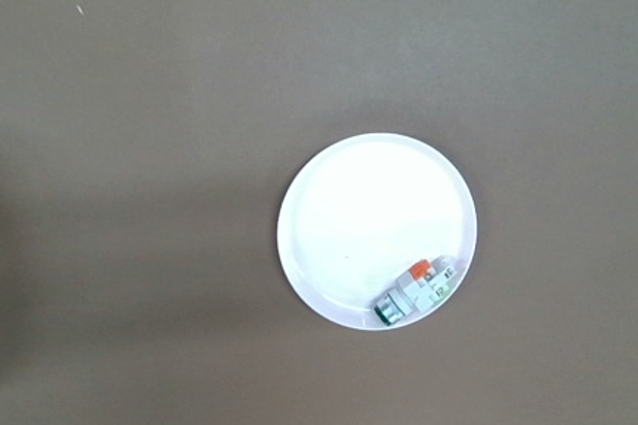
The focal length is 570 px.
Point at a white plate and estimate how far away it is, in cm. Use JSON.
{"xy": [379, 202], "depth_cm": 52.7}
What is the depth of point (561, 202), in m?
0.539
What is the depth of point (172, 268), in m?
0.543
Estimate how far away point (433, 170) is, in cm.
51.8
